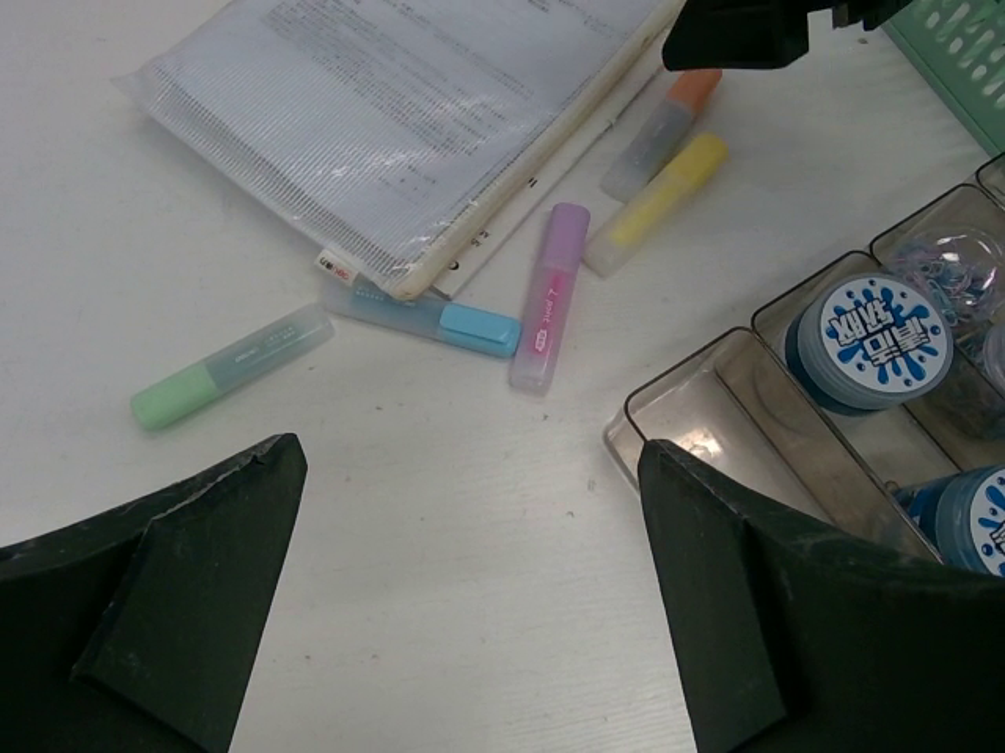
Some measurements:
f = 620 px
(1) With x increasing rightward, is the step dx from the image centre to the blue jar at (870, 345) positive? Answer in JSON.
Solution: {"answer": "yes"}
(2) If the photo were mistakenly rotated 180 degrees and then flipped left-to-right, which side of centre would the blue jar be on, right or left? Answer in JSON.
Solution: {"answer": "right"}
